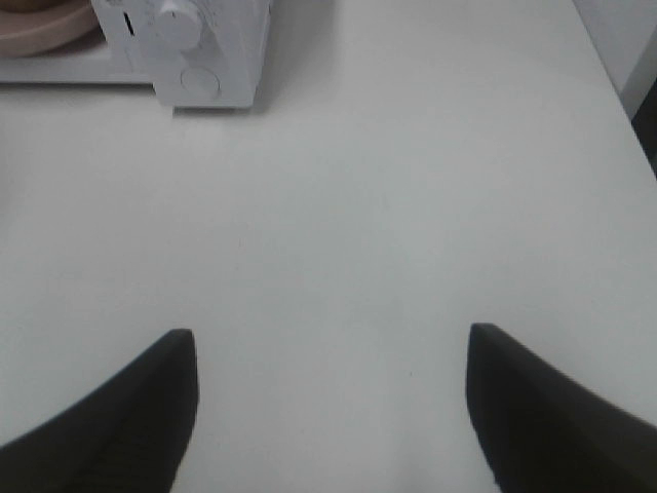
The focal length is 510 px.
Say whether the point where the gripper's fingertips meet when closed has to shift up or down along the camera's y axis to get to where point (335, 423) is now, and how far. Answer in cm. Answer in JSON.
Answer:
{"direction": "down", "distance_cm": 9.6}

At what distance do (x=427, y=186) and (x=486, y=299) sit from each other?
0.388 ft

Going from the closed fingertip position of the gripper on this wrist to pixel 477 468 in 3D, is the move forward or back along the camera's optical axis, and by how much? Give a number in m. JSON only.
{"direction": "forward", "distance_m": 0.199}

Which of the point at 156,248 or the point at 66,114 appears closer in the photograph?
the point at 156,248

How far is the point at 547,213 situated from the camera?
0.441m

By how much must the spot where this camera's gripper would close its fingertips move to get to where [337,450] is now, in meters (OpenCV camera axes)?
(0.005, 0.109, 0.206)

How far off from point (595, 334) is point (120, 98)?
0.486 m

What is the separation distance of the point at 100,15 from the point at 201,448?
349 millimetres

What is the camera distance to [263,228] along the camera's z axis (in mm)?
434

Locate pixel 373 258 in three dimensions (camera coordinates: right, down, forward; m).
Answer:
(0.036, 0.024, 0.414)

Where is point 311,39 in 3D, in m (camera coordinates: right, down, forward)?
(-0.020, -0.218, 0.594)

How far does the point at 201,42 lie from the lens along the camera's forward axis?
0.446m

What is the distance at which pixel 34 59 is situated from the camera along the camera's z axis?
1.597 feet

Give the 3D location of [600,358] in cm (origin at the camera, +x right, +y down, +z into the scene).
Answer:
(18.9, 9.1, 36.2)

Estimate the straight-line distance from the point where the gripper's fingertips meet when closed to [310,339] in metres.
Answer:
0.258

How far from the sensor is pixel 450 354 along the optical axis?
0.365m

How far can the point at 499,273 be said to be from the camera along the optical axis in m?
0.405

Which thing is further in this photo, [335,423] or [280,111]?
[280,111]

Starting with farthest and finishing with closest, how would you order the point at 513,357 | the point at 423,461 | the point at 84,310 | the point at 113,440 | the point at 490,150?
the point at 490,150
the point at 84,310
the point at 423,461
the point at 513,357
the point at 113,440

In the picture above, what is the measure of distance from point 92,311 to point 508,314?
1.020ft

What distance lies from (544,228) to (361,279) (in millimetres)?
162

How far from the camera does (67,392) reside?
352mm

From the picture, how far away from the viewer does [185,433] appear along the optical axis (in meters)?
0.107

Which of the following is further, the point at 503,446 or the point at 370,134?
the point at 370,134

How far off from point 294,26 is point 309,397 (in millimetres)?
441

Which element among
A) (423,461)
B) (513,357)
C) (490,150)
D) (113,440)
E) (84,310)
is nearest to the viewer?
(113,440)

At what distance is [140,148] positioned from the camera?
49.2 cm
